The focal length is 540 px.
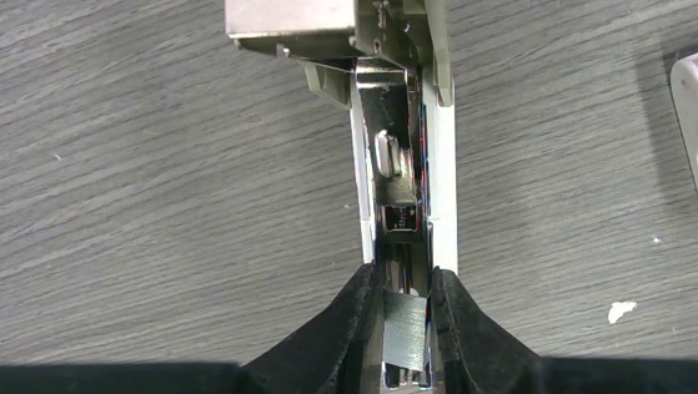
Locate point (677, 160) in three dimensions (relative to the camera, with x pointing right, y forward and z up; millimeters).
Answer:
(98, 150, 11)

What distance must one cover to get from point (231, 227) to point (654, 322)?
145mm

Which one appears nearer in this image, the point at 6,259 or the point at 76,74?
the point at 76,74

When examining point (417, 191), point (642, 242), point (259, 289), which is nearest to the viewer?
point (417, 191)

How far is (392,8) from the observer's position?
9.0cm

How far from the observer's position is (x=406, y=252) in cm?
14.8

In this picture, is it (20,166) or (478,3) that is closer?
(478,3)

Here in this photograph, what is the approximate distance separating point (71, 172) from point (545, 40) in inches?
6.15

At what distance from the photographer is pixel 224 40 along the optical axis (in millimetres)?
165

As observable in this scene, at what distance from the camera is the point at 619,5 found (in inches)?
5.53

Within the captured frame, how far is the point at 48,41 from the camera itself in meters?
0.18

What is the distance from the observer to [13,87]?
18.4cm

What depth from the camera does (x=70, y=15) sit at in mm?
172

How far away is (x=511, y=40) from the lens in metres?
0.15

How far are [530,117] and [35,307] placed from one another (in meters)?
0.19

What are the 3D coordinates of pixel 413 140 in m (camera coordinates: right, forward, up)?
(0.016, 0.132, 0.014)

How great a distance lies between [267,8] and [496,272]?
0.417 ft

